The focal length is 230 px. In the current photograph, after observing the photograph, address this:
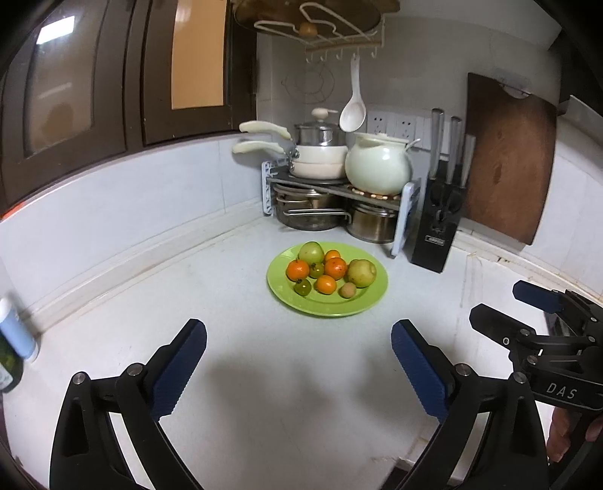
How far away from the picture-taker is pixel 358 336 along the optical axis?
1.051 ft

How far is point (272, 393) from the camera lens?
24.3 centimetres

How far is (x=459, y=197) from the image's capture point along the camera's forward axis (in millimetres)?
343

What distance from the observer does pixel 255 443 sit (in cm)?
18.5

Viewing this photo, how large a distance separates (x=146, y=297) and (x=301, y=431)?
1.189 feet

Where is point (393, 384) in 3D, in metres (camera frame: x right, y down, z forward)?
(0.121, 0.164, 0.246)

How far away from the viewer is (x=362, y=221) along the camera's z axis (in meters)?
0.55

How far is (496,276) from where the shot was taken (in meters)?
0.43

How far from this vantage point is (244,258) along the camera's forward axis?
1.642 ft

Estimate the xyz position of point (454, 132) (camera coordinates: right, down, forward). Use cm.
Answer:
(26.3, -20.9, 28.4)

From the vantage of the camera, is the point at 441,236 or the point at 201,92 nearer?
the point at 441,236

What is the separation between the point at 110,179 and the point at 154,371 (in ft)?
1.52

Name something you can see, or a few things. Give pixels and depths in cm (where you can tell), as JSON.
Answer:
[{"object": "yellow-green pear", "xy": [361, 271], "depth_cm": 38.8}, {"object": "pot rack", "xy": [332, 189], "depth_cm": 51.9}, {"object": "wooden cutting board", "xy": [507, 158]}, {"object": "small brown fruit", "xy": [347, 290], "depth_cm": 37.6}, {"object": "green plate", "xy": [371, 298], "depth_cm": 36.7}, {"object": "green apple", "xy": [311, 252], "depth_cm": 43.9}]

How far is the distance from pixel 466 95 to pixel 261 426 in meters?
0.77

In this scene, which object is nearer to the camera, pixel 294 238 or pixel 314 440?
pixel 314 440

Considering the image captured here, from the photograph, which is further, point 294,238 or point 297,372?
point 294,238

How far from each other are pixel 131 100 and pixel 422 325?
743 mm

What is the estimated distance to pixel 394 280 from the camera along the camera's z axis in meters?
0.44
